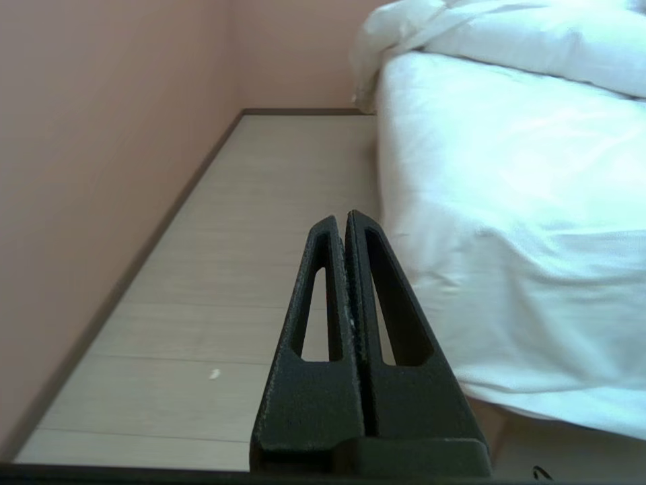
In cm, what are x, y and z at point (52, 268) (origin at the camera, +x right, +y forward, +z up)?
(-59.1, 92.1, -5.7)

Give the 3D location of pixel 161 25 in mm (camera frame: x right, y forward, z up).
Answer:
(-541, 1443, 727)

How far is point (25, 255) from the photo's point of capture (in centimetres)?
83.8

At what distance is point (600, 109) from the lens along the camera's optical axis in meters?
0.72

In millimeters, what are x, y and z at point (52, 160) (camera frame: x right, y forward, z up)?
(-583, 914, 176)

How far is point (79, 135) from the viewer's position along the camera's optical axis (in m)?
1.01

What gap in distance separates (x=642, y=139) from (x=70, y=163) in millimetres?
1079

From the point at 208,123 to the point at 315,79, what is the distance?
2.817 feet

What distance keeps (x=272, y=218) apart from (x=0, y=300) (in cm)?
93.3

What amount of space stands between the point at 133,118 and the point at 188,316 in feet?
2.02

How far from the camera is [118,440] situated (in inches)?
32.87

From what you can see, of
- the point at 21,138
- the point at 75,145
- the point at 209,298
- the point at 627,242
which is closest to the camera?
the point at 627,242

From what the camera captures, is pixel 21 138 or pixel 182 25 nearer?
pixel 21 138

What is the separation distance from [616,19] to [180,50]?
137.3 cm

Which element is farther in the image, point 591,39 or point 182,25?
point 182,25

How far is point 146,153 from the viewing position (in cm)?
136.6

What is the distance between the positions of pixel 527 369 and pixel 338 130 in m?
2.04

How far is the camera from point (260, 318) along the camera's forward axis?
113.7cm

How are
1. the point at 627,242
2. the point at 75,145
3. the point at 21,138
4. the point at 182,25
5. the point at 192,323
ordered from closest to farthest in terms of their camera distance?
the point at 627,242 < the point at 21,138 < the point at 75,145 < the point at 192,323 < the point at 182,25

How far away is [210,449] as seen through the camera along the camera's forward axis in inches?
32.30

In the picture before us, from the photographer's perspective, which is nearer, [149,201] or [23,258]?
[23,258]

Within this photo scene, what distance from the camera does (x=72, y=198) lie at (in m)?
0.99

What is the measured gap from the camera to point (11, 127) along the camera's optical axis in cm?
79.5
